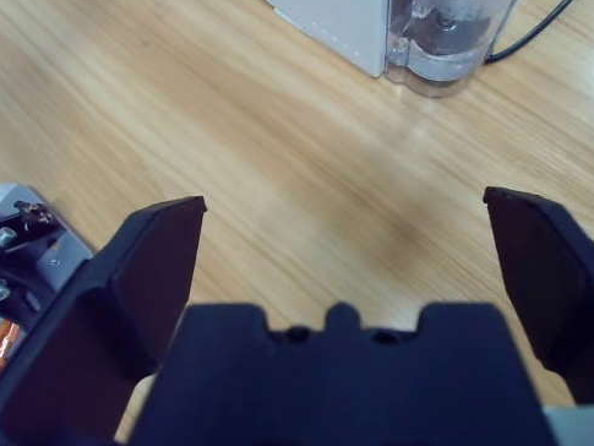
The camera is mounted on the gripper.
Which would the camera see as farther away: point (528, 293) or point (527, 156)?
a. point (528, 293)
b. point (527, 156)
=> b. point (527, 156)
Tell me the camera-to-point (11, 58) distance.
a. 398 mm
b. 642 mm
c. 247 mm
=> a. 398 mm
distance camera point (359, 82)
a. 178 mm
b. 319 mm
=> b. 319 mm
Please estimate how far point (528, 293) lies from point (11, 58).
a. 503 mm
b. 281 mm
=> a. 503 mm
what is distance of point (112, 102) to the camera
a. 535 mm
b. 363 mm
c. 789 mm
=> b. 363 mm
